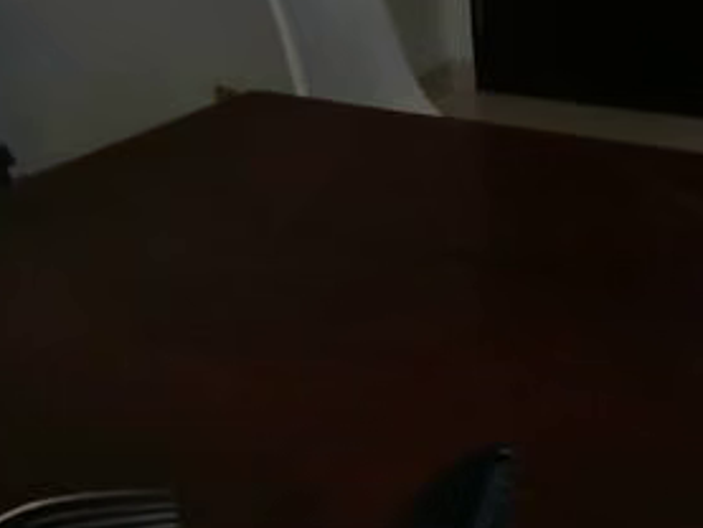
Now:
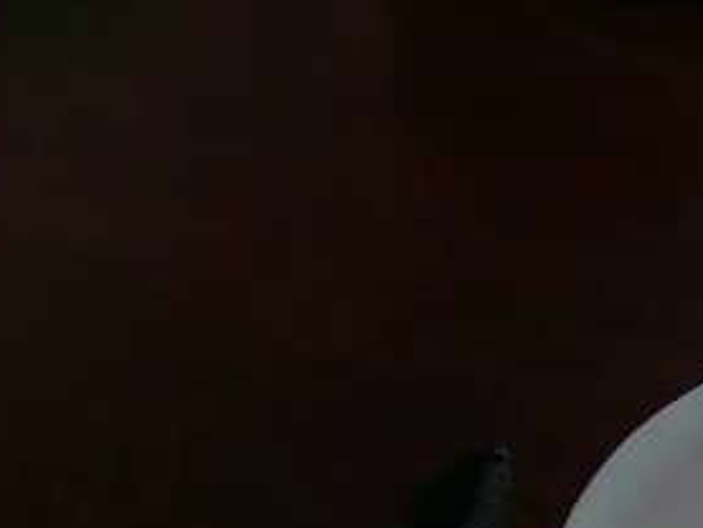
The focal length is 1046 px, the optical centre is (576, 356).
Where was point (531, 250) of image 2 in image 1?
[623, 423]
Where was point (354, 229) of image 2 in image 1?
[454, 395]
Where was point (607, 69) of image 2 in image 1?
[698, 231]
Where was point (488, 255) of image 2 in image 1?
[581, 427]
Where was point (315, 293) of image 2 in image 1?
[417, 461]
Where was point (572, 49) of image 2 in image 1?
[663, 208]
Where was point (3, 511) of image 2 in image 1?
out of view
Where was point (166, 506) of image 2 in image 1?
out of view
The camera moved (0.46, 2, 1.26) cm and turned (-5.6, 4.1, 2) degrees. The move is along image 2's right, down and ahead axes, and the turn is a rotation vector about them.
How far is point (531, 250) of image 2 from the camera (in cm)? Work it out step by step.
Match in image 1: (623, 423)
Lens distortion: small
Corrected for the turn = (623, 423) rotated by (5.6, -4.1, -2) degrees = (549, 320)
Shift in y = 320 - 250 = 70 px
Pixels from centre = 320 - 356 = -36 px
Depth = (focal length * move down - pixels from centre * move ahead) / shift = (1046 * 2 - (-36) * 1.26) / 70 = (2092 - (-45.36)) / 70 = 2137.36 / 70 = 30.5 cm
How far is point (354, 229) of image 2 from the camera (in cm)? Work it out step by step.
Match in image 1: (454, 395)
Lens distortion: small
Corrected for the turn = (454, 395) rotated by (5.6, -4.1, -2) degrees = (377, 298)
Shift in y = 298 - 229 = 69 px
Pixels from centre = 298 - 356 = -58 px
Depth = (focal length * move down - pixels from centre * move ahead) / shift = (1046 * 2 - (-58) * 1.26) / 69 = (2092 - (-73.08)) / 69 = 2165.08 / 69 = 31.4 cm
